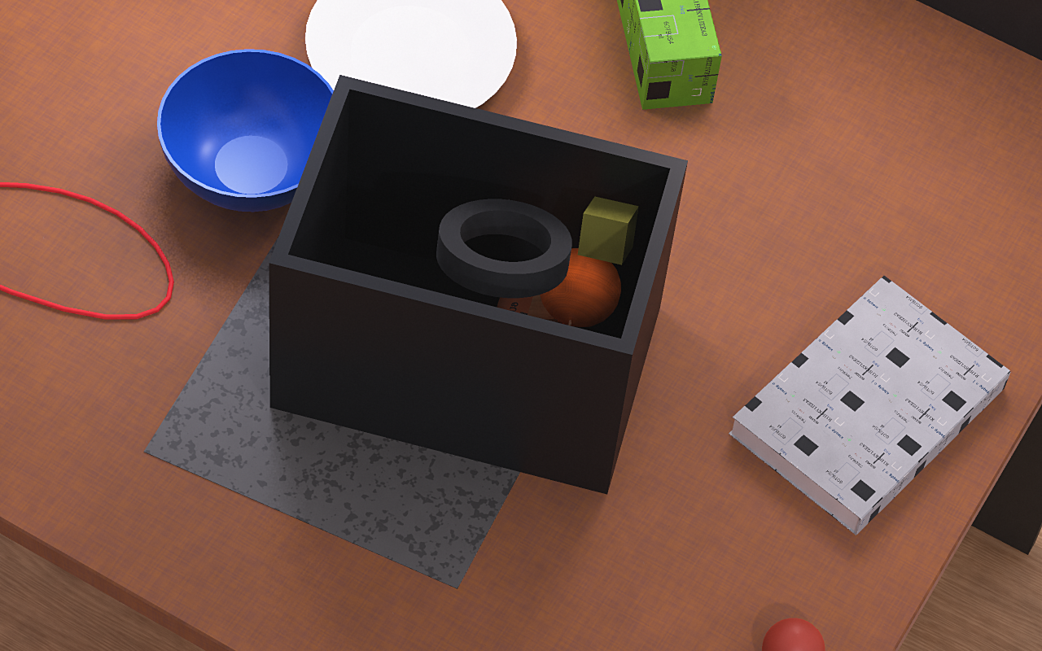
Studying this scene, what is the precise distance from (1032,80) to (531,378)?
2.229 ft

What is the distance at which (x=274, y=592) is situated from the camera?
2.475 m

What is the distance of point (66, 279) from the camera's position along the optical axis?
2632mm

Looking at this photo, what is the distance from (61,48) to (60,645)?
83.1cm

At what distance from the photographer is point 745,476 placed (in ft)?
8.420

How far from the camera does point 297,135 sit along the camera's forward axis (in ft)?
8.924

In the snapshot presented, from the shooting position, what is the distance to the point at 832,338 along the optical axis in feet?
8.586

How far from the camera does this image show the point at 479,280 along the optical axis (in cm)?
243.2

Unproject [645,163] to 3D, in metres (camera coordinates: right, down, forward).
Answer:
(0.103, -0.134, 2.470)

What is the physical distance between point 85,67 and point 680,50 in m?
0.550

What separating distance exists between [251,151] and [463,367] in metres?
0.389

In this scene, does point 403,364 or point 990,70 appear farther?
point 990,70

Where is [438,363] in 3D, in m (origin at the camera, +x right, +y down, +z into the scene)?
(-0.068, 0.031, 2.446)

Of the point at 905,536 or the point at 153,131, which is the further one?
the point at 153,131

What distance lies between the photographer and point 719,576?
8.237 feet

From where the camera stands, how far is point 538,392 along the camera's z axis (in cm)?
244.3

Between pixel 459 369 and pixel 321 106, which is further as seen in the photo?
pixel 321 106
